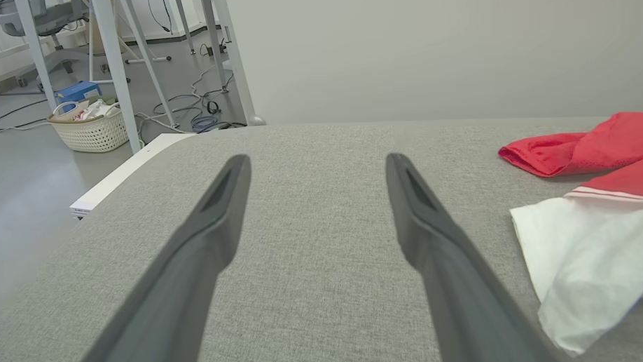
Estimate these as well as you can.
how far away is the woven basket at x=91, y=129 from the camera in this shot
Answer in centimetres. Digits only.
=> 123.2
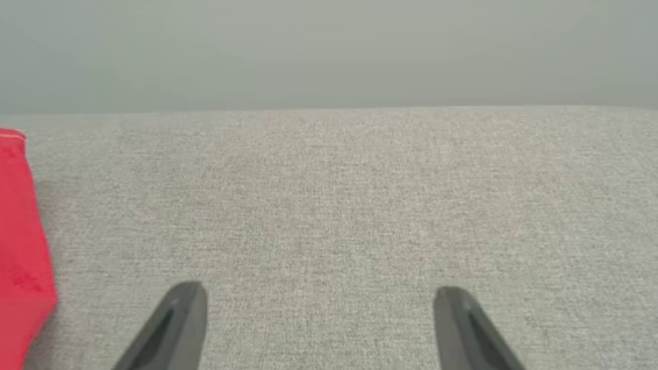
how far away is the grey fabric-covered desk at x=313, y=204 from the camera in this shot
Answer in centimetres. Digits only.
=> 27.4
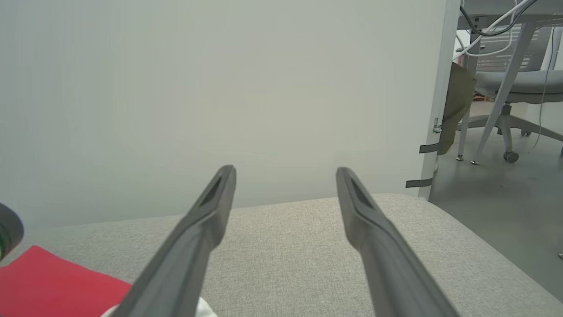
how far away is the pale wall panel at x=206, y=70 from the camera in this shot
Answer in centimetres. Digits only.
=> 52.0
